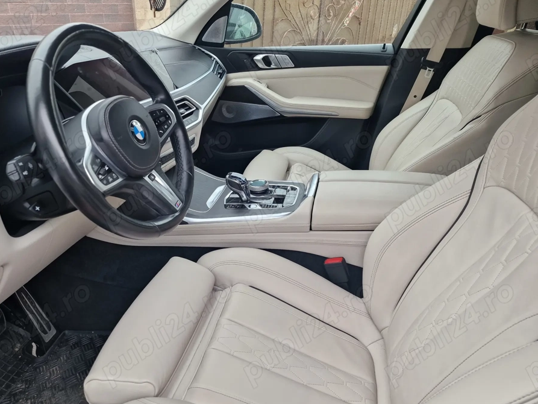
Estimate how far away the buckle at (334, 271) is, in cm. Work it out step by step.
Opposite edges: (340, 257), (346, 290)
Physical span ≈ 8.0 cm
Span in pixels = √((346 − 340)² + (290 − 257)²) = 34 px
Focal length ≈ 400 px
Depth = focal length × physical span / span in pixels = 400 × 8.0 / 34 = 94.1 cm
